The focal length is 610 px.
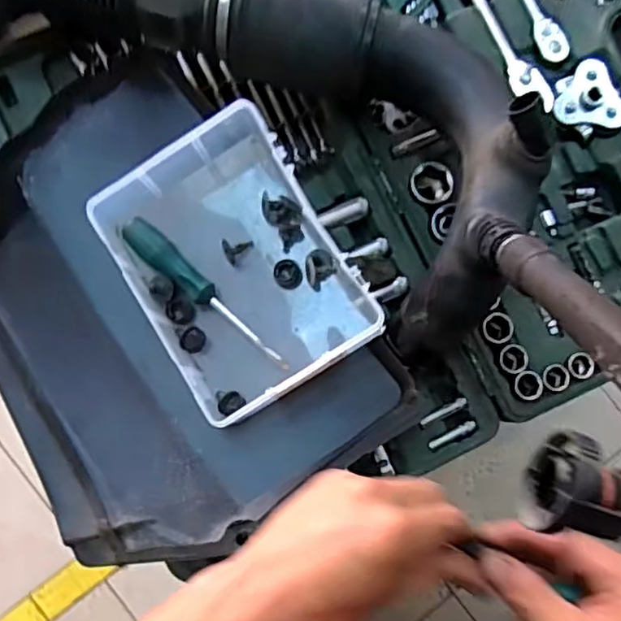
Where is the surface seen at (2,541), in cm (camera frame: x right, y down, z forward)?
(-66.7, 50.6, 127.1)

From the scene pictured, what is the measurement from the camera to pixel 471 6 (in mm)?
672

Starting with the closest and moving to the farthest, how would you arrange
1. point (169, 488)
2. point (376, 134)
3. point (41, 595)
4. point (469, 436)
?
1. point (169, 488)
2. point (469, 436)
3. point (376, 134)
4. point (41, 595)

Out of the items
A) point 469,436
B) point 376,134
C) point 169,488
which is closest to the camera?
point 169,488

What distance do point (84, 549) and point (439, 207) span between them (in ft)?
1.444

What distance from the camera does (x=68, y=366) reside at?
0.527 meters

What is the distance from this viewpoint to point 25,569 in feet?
4.173

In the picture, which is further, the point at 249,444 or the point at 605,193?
the point at 605,193

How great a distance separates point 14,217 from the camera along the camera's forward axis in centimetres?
55.6

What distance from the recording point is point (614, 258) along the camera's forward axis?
0.620 meters

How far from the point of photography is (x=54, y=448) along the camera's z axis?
0.489 m

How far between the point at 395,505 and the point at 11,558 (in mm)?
1286

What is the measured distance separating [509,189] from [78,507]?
16.76 inches

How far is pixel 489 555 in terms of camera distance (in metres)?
0.319

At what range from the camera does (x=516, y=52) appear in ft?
2.198

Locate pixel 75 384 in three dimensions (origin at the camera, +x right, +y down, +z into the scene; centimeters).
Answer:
(-20.0, 6.7, 52.2)

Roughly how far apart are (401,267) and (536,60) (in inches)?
10.26

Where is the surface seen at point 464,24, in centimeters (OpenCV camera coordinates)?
(15.5, -27.6, 66.6)

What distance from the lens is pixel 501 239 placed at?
0.447 metres

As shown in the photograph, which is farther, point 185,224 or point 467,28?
point 467,28

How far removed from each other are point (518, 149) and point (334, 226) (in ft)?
0.567

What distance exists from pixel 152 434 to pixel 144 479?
0.143 feet
